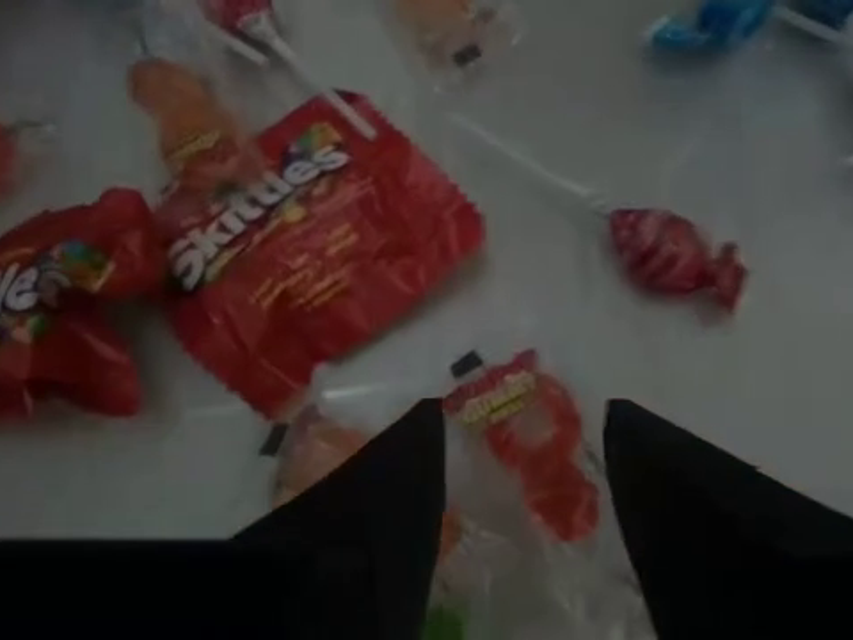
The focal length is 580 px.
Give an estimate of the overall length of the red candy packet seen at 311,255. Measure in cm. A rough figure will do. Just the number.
8
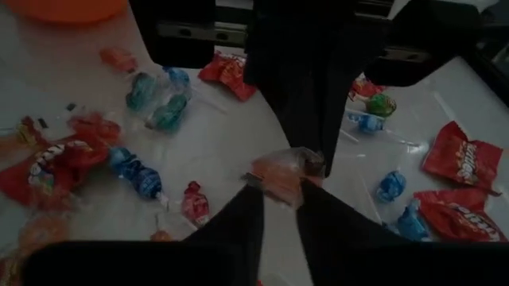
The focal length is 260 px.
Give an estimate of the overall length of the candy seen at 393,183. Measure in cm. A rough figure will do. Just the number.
3
